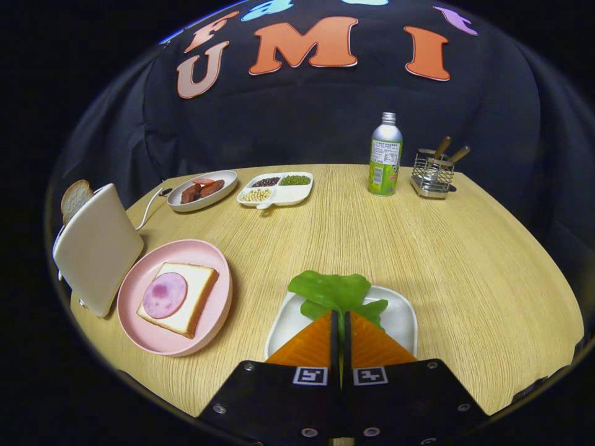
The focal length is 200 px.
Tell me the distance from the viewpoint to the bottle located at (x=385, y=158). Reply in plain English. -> The camera is 357 millimeters from the bottle located at (x=385, y=158).
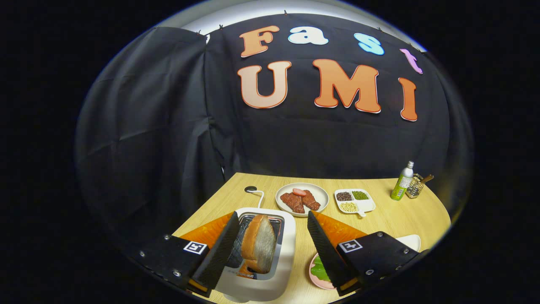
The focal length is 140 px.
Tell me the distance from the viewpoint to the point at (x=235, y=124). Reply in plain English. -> The camera is 852 millimeters from the point at (x=235, y=124).
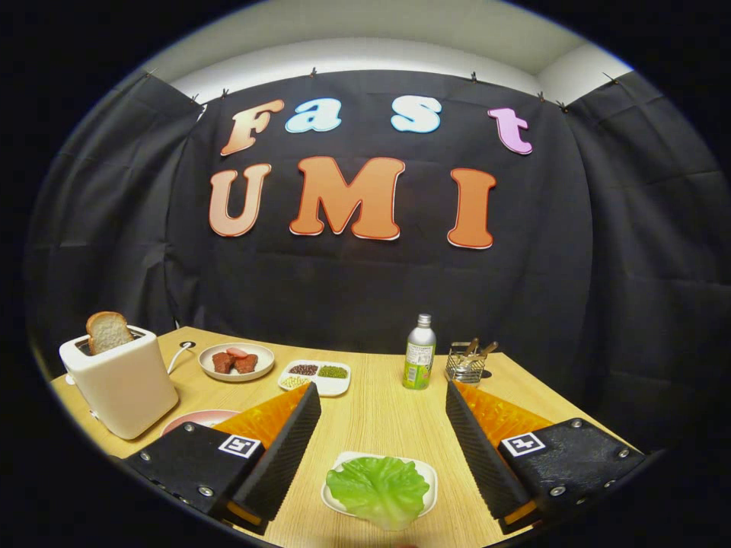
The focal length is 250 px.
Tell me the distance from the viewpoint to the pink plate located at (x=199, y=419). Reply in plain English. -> The camera is 275 millimeters from the pink plate located at (x=199, y=419).
